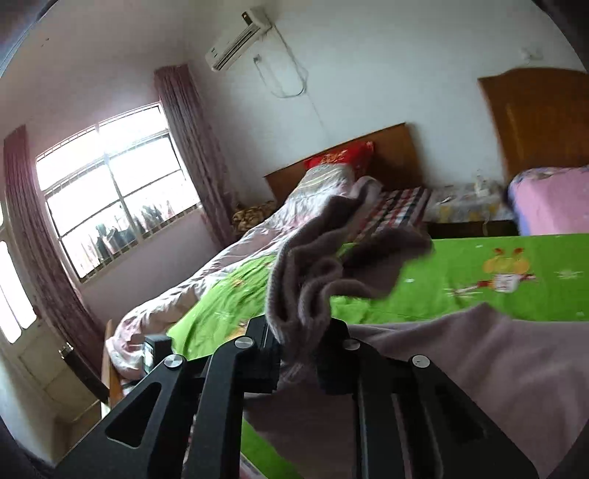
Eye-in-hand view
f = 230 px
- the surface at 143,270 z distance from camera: 184 centimetres.
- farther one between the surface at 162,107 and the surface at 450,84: The surface at 162,107.
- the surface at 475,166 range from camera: 108 centimetres.
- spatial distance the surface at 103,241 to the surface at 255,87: 210 centimetres.
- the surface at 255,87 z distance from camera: 176 centimetres.
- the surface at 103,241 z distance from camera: 166 centimetres.
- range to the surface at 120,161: 173 centimetres.
